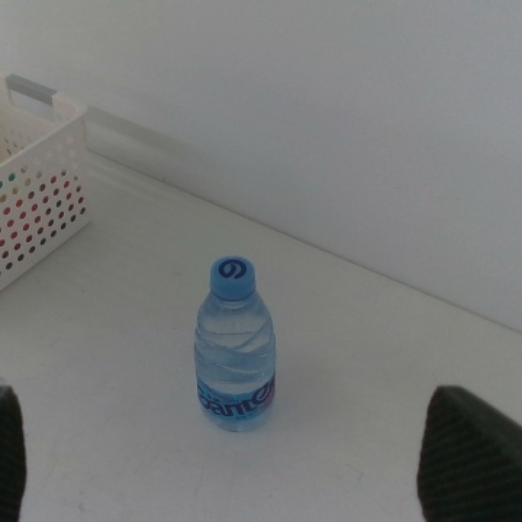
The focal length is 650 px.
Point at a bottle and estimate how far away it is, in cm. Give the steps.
Position in the image: (234, 348)
Edges: (195, 344), (274, 344)
Size in pixels = 274 - 195 = 79 px
Actual size ≈ 5.9 cm
Distance = focal length × actual size / size in pixels = 650 × 5.9 / 79 = 48.5 cm
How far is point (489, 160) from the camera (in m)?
0.52
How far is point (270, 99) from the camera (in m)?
0.61
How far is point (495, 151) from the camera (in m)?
0.51
